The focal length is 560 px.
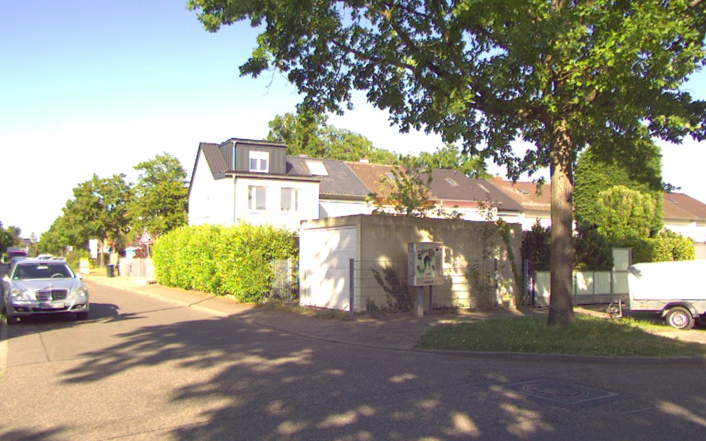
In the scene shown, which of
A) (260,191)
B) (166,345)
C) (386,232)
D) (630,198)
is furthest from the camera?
(260,191)

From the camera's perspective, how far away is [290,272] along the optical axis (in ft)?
56.6

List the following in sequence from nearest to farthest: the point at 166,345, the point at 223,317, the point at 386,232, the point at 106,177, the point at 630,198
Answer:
the point at 166,345
the point at 223,317
the point at 386,232
the point at 630,198
the point at 106,177

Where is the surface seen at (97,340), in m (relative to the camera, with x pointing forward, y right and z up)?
(9.20, -4.38, -1.97)

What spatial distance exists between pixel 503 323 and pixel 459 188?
31.2 meters

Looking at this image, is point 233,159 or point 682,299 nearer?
point 682,299

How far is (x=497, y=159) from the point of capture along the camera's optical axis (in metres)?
13.7

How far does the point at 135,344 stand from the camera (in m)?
8.78

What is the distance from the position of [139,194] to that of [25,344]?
50234mm

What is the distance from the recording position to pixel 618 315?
13.2 metres

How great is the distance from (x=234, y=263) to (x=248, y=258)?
3.43ft

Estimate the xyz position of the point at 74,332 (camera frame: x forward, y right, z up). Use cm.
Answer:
(1007, -524, -202)

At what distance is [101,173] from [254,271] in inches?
1919

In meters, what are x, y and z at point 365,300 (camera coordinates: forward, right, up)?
(13.84, 0.30, -1.91)

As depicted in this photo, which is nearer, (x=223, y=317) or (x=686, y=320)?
(x=223, y=317)

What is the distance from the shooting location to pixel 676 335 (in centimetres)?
1059

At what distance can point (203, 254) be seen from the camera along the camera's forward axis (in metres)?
21.3

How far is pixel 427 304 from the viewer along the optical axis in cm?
1458

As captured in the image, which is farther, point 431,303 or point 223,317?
point 431,303

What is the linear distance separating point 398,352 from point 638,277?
8.22 m

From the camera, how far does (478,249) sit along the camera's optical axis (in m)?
16.2

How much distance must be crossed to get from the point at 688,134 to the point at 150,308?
13868mm

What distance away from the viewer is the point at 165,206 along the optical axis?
55.3 metres
